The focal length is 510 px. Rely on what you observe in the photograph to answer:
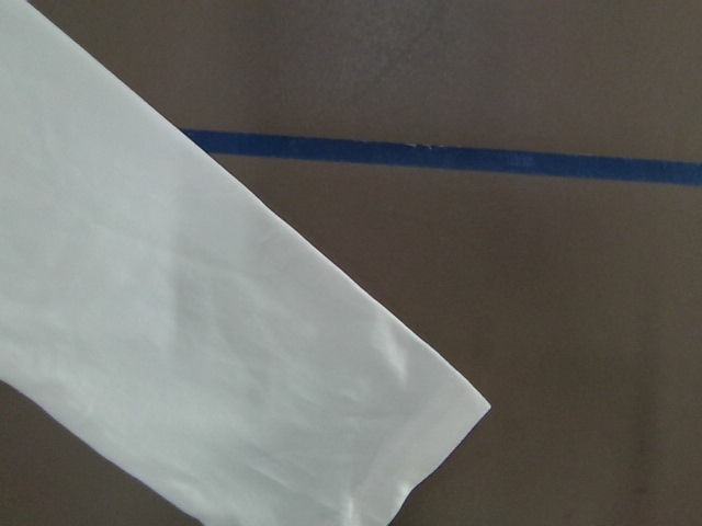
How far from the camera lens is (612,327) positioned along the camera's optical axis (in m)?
0.22

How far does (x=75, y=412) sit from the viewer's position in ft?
0.71

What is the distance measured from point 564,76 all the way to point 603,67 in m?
0.02

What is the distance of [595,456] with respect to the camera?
0.22 metres

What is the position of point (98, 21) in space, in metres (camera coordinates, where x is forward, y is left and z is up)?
(0.227, 0.114, 0.108)

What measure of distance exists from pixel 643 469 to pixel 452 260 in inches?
4.85

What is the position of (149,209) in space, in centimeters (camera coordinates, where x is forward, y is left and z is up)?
(21.9, 8.8, 2.2)

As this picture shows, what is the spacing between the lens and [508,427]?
0.22m

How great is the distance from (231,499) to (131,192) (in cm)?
13.8

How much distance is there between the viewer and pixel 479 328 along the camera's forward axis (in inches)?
8.74

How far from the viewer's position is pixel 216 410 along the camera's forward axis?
215mm

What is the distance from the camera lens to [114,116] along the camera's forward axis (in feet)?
0.72

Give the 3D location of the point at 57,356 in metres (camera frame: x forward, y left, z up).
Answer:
(0.217, 0.127, -0.041)

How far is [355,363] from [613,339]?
113 mm

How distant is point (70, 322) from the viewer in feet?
0.72

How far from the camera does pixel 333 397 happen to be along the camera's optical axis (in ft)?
0.70

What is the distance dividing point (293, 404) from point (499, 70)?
17.2cm

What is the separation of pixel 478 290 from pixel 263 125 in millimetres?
120
